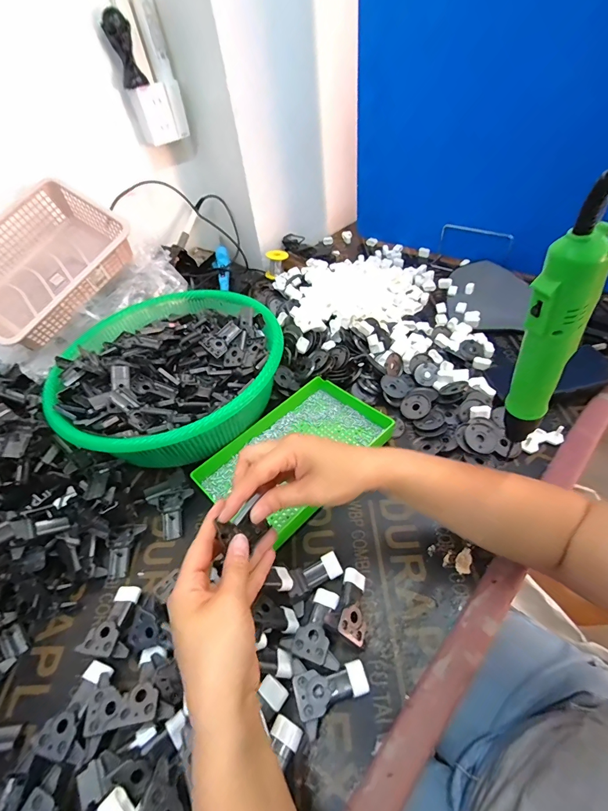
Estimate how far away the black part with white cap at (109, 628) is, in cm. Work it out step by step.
Endpoints: (139, 587), (88, 656)
Physical size ≈ 9.0 cm
Apparent size = √((139 − 88)² + (656 − 587)²) = 86 px
Focal length ≈ 350 px
Depth = focal length × physical size / apparent size = 350 × 9.0 / 86 = 36.6 cm
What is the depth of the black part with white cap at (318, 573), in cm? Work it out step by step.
Endpoints: (288, 593), (341, 567)
Physical size ≈ 6.5 cm
Apparent size = √((341 − 288)² + (593 − 567)²) = 59 px
Depth = focal length × physical size / apparent size = 350 × 6.5 / 59 = 38.6 cm
